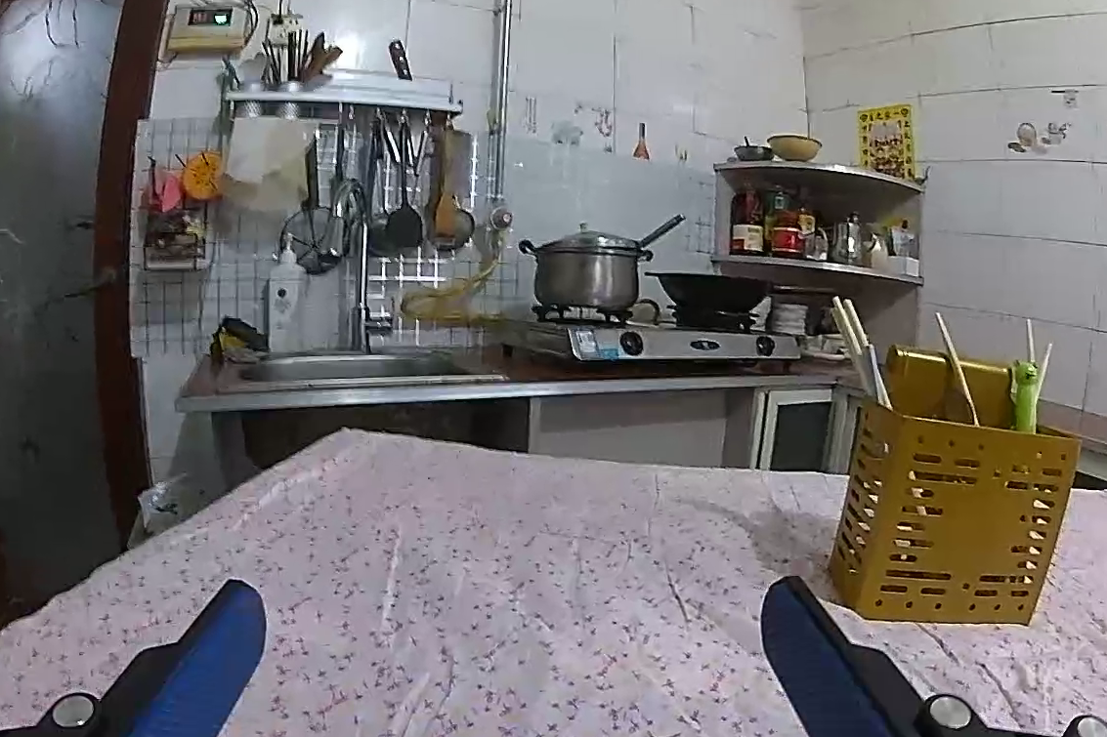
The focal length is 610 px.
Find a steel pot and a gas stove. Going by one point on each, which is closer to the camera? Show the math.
Steel pot: at (588, 268), depth ≈ 130.6 cm
Gas stove: at (583, 339), depth ≈ 118.6 cm
Depths: 118.6 < 130.6
Closer: gas stove
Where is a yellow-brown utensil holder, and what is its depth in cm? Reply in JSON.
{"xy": [952, 519], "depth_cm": 29.3}
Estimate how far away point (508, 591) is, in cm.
35.0
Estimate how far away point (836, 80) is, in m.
1.842
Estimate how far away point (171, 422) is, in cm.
135.9
